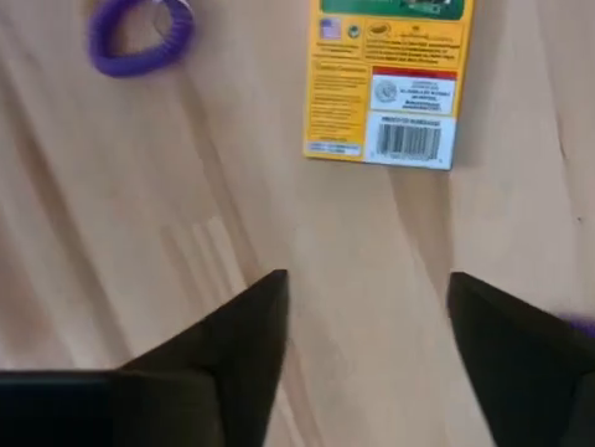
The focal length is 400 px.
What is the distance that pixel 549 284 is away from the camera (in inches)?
7.80

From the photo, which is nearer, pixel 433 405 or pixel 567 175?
pixel 567 175

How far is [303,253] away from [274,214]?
27 mm

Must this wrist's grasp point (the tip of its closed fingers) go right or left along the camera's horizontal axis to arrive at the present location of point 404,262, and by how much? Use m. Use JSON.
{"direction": "right", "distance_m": 0.038}

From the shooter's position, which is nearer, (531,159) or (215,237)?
(531,159)

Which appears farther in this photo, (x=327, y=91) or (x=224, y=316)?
(x=327, y=91)

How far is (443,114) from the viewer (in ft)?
0.591

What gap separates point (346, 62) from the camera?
0.184 meters

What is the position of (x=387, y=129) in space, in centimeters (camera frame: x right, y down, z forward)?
(4.3, -4.4, 18.7)

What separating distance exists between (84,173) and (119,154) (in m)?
0.025

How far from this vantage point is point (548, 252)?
19.5cm

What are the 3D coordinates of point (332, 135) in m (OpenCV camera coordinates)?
(0.017, -0.042, 0.193)

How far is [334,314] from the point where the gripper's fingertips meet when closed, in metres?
0.123

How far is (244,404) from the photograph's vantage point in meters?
0.070

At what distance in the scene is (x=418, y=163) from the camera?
188 millimetres

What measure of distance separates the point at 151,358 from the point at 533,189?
0.625 feet

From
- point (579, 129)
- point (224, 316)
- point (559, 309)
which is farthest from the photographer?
point (559, 309)

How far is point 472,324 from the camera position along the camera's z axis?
0.086 meters

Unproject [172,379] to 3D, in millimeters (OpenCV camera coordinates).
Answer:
(-15, 19, 49)

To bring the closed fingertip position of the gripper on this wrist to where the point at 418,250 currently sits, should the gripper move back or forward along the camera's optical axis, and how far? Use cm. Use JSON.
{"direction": "forward", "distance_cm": 10.0}

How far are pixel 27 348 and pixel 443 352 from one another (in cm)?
26.4

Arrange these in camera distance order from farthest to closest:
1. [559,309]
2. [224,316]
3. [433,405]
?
[433,405], [559,309], [224,316]

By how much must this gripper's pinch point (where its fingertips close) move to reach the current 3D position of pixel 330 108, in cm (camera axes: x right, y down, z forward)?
(-0.4, -7.4, 8.2)

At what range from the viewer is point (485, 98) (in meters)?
0.184

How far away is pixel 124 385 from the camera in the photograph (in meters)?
0.038

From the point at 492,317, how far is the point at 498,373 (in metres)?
0.011

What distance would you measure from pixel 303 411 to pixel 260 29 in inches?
8.56
